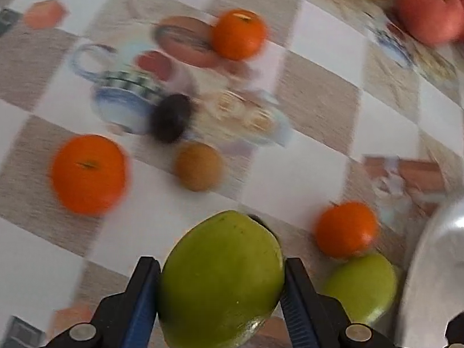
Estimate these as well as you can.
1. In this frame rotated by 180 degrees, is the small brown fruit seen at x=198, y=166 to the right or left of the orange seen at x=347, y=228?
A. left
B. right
B
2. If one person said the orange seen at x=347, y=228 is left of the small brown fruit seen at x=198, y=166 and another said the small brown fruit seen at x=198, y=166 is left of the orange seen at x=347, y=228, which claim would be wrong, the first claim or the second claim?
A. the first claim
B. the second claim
A
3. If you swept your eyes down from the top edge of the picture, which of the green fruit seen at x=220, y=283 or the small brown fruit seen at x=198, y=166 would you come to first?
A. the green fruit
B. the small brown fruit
B
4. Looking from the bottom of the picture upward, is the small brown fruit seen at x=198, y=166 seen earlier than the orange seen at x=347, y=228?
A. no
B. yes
A
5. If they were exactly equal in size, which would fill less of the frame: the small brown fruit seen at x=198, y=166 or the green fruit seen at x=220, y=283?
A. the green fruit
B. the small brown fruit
B
